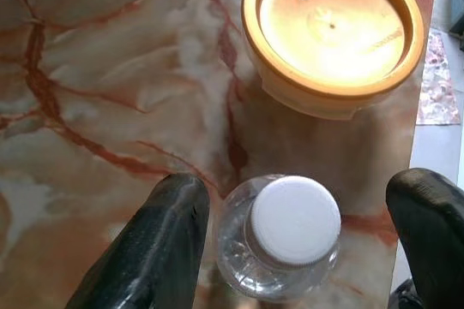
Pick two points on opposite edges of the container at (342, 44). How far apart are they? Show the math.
Actual size ≈ 12.2 cm
Edges: (247, 44), (423, 44)
Size in pixels = 423 - 247 = 176 px
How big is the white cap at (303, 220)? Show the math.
Actual size ≈ 2.7 cm
Edges: (251, 220), (340, 220)
Size in pixels = 340 - 251 = 89 px
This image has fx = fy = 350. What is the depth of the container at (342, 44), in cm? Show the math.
Distance = focal length · actual size / size in pixels = 350 · 12.2 / 176 = 24.3 cm
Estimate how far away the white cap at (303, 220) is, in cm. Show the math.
Distance = focal length · actual size / size in pixels = 350 · 2.7 / 89 = 10.6 cm
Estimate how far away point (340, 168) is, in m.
0.265
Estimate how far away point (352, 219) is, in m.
0.253
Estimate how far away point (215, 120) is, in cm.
26.4
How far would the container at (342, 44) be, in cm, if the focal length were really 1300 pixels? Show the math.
Distance = focal length · actual size / size in pixels = 1300 · 12.2 / 176 = 90.1 cm
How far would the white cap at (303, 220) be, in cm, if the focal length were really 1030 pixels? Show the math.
Distance = focal length · actual size / size in pixels = 1030 · 2.7 / 89 = 31.2 cm
